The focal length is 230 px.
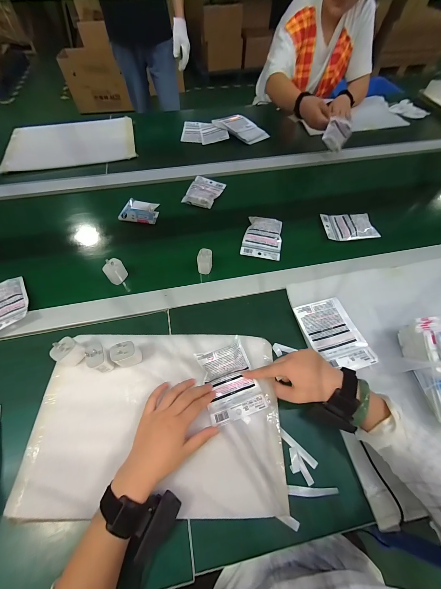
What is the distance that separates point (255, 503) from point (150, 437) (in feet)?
0.597

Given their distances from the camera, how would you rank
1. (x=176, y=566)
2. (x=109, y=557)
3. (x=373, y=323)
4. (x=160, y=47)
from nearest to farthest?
1. (x=109, y=557)
2. (x=176, y=566)
3. (x=373, y=323)
4. (x=160, y=47)

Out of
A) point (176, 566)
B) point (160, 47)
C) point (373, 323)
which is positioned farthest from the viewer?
point (160, 47)

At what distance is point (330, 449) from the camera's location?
14.87 inches

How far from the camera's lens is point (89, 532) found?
0.288 meters

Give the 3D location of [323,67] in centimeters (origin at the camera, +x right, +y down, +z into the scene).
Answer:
(41.7, -91.5, 93.8)

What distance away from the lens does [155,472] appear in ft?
1.026

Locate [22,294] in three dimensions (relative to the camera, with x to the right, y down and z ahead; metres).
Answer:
(-0.429, 0.000, 0.502)

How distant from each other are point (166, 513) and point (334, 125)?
0.964 meters

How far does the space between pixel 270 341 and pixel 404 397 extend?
9.59 inches

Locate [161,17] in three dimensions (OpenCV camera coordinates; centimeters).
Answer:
(-27.9, -131.6, 110.3)

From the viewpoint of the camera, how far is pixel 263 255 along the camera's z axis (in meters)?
0.577

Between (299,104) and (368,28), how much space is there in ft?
1.670

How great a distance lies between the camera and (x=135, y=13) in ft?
3.568

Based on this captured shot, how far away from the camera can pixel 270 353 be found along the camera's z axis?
445mm

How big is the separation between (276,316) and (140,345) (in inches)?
11.05

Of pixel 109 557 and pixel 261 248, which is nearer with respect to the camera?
pixel 109 557

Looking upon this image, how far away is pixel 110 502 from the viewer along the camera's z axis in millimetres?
290

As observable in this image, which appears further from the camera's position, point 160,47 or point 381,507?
point 160,47

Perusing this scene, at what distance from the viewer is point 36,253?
0.920 metres

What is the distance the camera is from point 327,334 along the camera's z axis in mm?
463

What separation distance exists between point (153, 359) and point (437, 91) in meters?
1.588

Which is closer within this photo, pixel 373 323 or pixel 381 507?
pixel 381 507
